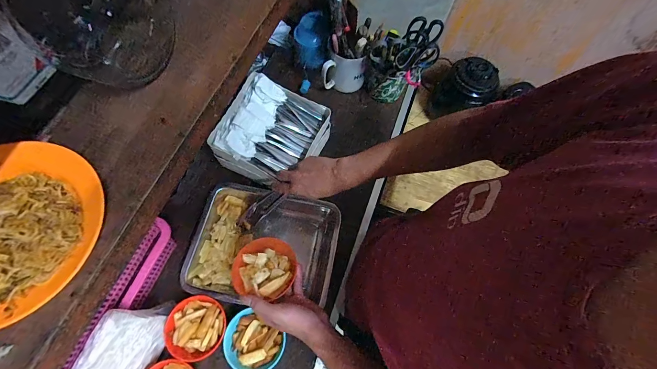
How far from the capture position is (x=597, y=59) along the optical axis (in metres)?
0.673

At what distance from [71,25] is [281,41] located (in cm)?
54.2

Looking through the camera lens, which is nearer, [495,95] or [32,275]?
[32,275]

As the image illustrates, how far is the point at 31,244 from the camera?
30.9cm

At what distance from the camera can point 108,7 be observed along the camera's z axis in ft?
1.373

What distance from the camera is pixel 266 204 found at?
688mm

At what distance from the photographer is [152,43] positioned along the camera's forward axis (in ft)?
1.491

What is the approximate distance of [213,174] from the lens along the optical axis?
0.671 meters

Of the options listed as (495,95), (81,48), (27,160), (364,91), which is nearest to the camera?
(27,160)

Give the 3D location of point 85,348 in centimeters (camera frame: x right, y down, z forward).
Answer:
(-36.6, 24.7, 44.4)

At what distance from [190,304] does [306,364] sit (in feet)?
0.844

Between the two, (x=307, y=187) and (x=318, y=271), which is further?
(x=318, y=271)

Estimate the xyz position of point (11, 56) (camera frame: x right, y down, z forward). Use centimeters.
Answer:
(-43.1, -17.4, 40.0)

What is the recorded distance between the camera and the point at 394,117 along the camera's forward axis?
860 millimetres

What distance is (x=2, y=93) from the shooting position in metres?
0.396

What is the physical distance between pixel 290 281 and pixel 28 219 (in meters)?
0.371

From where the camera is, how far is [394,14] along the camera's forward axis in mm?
765

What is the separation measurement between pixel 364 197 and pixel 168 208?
424mm

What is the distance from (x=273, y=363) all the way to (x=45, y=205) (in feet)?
1.411

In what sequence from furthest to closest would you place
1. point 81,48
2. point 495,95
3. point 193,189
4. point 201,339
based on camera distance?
point 495,95 → point 193,189 → point 201,339 → point 81,48

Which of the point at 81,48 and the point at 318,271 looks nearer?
the point at 81,48

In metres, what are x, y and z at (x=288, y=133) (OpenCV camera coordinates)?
(-0.096, -0.122, 0.697)
